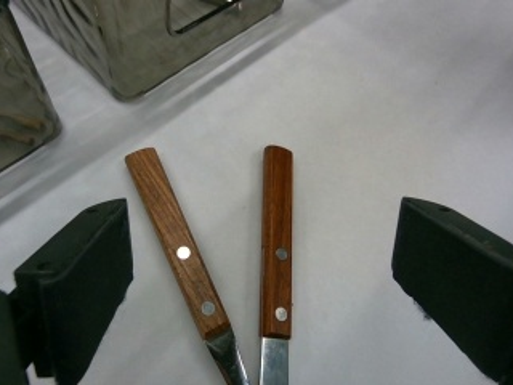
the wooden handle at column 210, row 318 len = 98 mm
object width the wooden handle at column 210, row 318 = 13 mm
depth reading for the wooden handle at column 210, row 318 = 145 mm
